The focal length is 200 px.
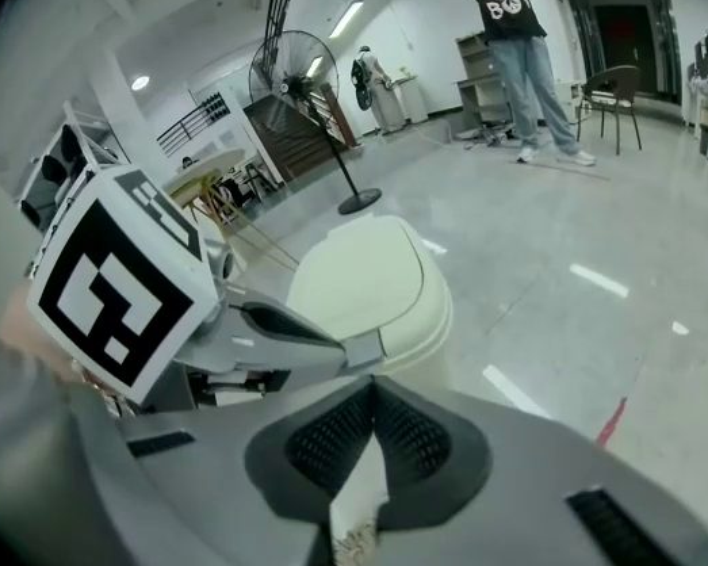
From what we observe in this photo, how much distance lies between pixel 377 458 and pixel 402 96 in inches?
155.52

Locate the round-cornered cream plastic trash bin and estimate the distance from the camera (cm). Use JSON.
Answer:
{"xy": [428, 335], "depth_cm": 18.6}

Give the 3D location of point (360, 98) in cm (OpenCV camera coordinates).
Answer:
(2.4, -275.0, 240.9)

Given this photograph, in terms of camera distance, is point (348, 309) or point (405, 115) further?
point (405, 115)

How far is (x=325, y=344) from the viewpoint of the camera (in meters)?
0.166

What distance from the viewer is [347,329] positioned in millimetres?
207

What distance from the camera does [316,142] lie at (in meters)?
3.357

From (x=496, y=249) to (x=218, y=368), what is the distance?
865 millimetres

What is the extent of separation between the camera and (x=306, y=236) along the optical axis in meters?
1.687

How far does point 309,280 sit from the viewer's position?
0.313m

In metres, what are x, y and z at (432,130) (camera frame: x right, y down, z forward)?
(0.888, -1.813, 1.951)

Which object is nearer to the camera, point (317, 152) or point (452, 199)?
point (452, 199)

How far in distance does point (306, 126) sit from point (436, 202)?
3.710 m

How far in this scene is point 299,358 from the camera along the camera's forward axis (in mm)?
139

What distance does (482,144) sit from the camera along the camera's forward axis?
158.0cm

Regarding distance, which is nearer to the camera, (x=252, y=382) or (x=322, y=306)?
(x=252, y=382)

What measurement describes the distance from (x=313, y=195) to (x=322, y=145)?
2316 mm

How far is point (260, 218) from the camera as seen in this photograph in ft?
5.930
